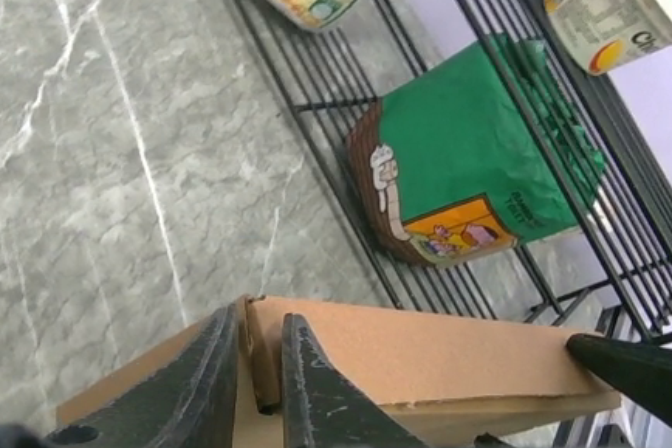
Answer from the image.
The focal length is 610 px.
Input: how far from the green packet are the gripper tips right now
Output: Approximately 0.230 m
Input: how far from the paper box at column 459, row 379 are the gripper tips right now
Output: Approximately 0.075 m
